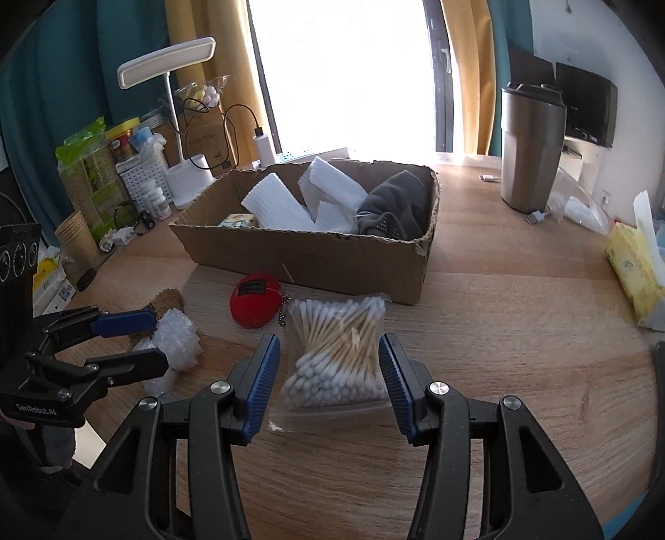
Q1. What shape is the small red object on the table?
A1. Round, like a disc

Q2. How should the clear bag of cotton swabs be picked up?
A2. Gently, with a light but secure grip

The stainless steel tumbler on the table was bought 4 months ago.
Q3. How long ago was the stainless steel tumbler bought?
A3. 4 months ago

Q4. Where along the depth axis is the cardboard box near (316,260), counting from the camera?
A4. Roughly 189 mm

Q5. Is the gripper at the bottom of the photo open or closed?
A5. Open

Q6. Report the depth value at the slippery cotton swab bag near (335,353).
A6. Roughly 147 mm

